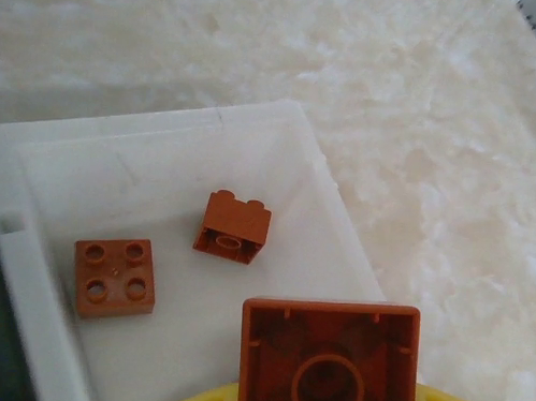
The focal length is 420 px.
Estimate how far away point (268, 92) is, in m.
0.285
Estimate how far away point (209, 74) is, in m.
0.271
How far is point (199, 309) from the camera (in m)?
0.216
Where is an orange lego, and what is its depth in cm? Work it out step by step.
Pixel: (115, 276)
Edges: (113, 240), (116, 315)
Size in pixels = √((116 - 113)² + (315 - 240)²) = 75 px
Physical size ≈ 3.4 cm
Depth = focal length × physical size / size in pixels = 420 × 3.4 / 75 = 19.0 cm
